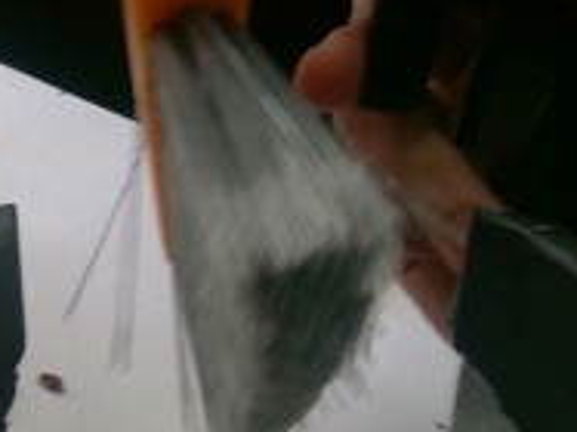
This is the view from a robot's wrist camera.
1. How long would a straight line from the point at (504, 199) to the point at (75, 239) be? Answer in millimeters.
Somewhere around 278 millimeters.
2. Need depth of the point at (353, 387) from the camera. Answer in millimeters.
Its depth is about 318 millimeters.
3. Let me know how far beyond the point at (504, 199) the point at (60, 16) sits along the viewing direction. Answer in millimeters.
935 millimeters farther.
4. The point at (556, 177) from the point at (439, 171), distance? Answer in millimeters.
Close to 24 millimeters.
